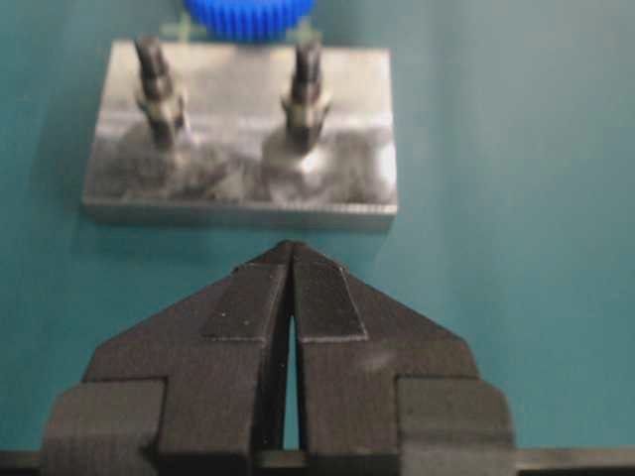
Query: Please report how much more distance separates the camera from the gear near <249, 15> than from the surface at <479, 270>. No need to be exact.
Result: Approx. 62 mm
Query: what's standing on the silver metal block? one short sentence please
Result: two upright metal pegs are standing on the silver metal block.
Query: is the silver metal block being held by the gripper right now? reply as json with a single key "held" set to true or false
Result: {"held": false}
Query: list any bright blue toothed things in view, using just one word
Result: gear
